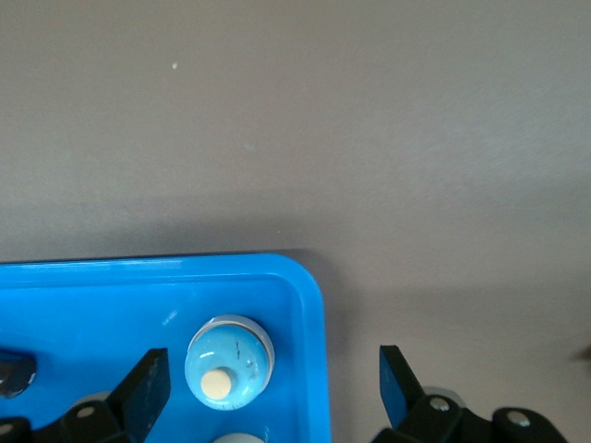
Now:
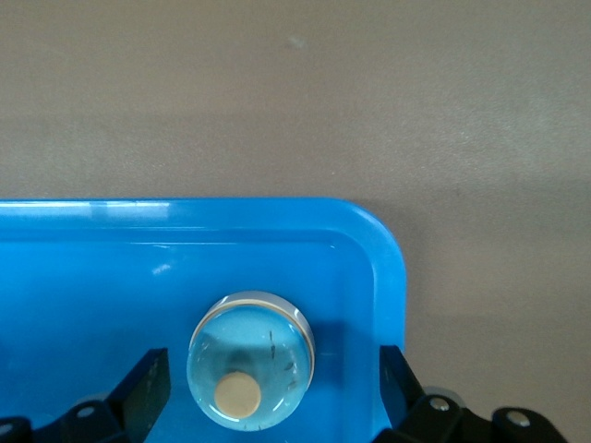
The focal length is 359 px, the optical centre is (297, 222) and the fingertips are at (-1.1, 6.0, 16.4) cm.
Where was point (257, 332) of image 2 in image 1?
[228, 342]
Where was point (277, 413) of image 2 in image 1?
[245, 396]
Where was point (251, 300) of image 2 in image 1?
[226, 321]
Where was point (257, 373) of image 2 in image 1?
[228, 369]
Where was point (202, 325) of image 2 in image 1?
[195, 339]
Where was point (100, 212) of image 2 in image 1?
[123, 269]
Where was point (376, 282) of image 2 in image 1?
[303, 308]
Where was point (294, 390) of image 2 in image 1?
[255, 380]
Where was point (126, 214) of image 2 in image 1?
[138, 268]
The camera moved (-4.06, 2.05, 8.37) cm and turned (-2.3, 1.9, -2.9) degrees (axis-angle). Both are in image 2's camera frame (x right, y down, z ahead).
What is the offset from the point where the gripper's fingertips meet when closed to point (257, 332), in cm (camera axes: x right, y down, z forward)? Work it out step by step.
Match in image 1: (228, 342)
Lens distortion: small
Corrected for the turn = (228, 342) rotated by (2.3, -1.9, 2.9) degrees = (211, 323)
Shift in x = 211 - 257 = -46 px
Pixels from centre = 211 - 297 = -86 px
Depth = (focal length * move right - pixels from centre * move ahead) / shift = (359 * (-4.06) - (-86) * 8.37) / (-46) = (-1457.54 - (-719.82)) / (-46) = -737.72 / (-46) = 16.0 cm
Right of the camera = (x - centre x) * depth / focal length = (257 - 297) * 16.0 / 359 = -1.8 cm
Down from the camera = (y - centre y) * depth / focal length = (332 - 222) * 16.0 / 359 = 4.9 cm
Offset = (right, down, depth) - fingertips = (-1.8, 4.9, 16.0) - (-1.1, 6.0, 16.4) = (-0.7, -1.1, -0.4) cm
Is that point where the fingertips would close? maybe
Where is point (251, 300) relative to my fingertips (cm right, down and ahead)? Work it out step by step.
Match in image 1: (226, 321)
Lens distortion: small
Corrected for the turn = (226, 321) rotated by (2.3, -1.9, 2.9) degrees = (210, 302)
Shift in x = 210 - 251 = -41 px
Pixels from centre = 210 - 297 = -87 px
Depth = (focal length * move right - pixels from centre * move ahead) / shift = (359 * (-4.06) - (-87) * 8.37) / (-41) = (-1457.54 - (-728.19)) / (-41) = -729.35 / (-41) = 17.8 cm
Right of the camera = (x - centre x) * depth / focal length = (251 - 297) * 17.8 / 359 = -2.3 cm
Down from the camera = (y - centre y) * depth / focal length = (300 - 222) * 17.8 / 359 = 3.9 cm
Offset = (right, down, depth) - fingertips = (-2.3, 3.9, 17.8) - (-1.1, 6.0, 16.4) = (-1.2, -2.1, 1.4) cm
Is that point where the fingertips would close? no
